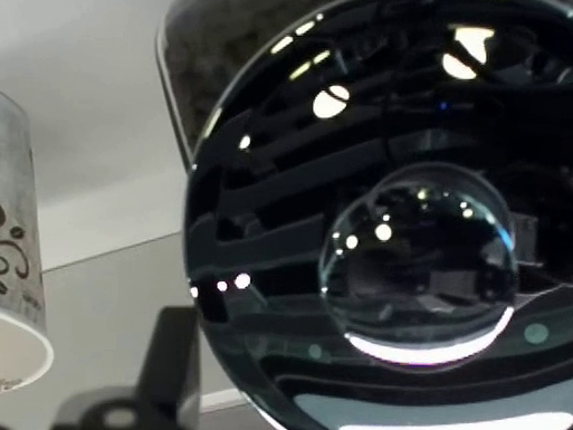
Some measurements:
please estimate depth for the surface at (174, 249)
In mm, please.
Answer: 460 millimeters from the camera.
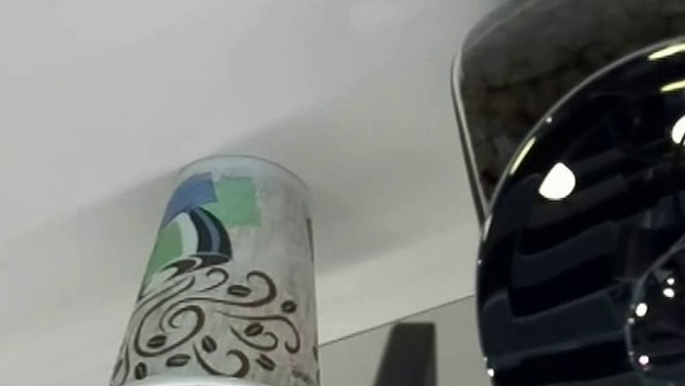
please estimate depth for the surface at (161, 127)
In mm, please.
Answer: 398 millimeters from the camera.
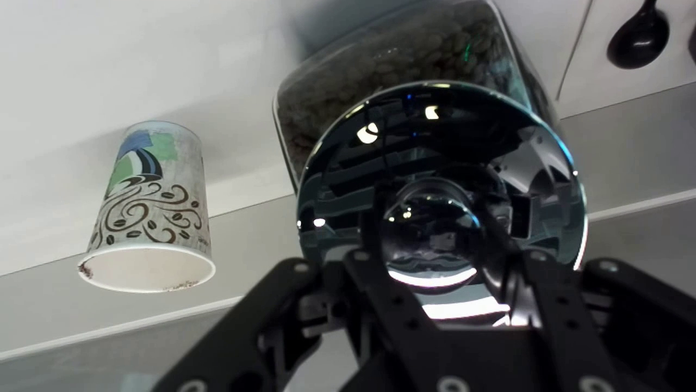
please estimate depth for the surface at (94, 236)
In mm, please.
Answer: 262 millimeters from the camera.
